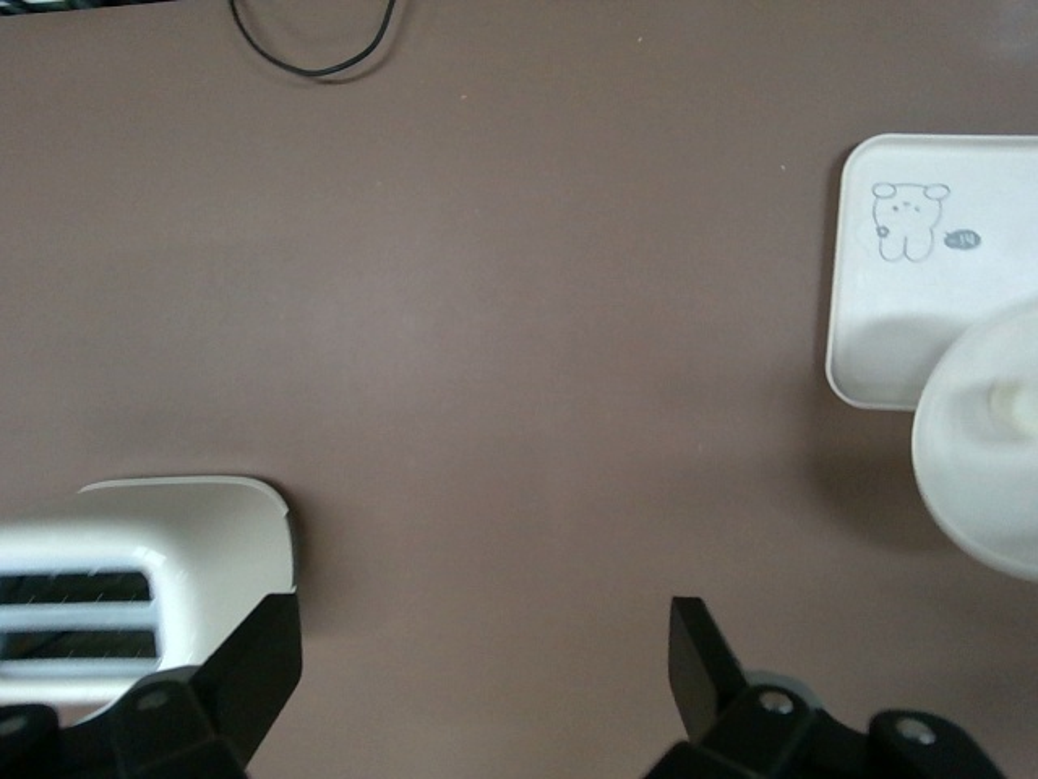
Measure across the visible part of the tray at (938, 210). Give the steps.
Physical size ≈ 19.1 cm
Edges: (931, 371), (934, 136)
Size in the image = √((934 − 931)² + (371 − 136)²) = 235 px
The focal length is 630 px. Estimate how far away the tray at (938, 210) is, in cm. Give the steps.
Distance from the camera = focal length × physical size / size in the image = 630 × 19.1 / 235 = 51.2 cm
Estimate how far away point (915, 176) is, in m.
0.51
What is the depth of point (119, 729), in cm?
9.7
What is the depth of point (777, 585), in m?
0.55
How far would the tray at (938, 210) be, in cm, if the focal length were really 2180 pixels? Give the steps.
Distance from the camera = focal length × physical size / size in the image = 2180 × 19.1 / 235 = 177.2 cm
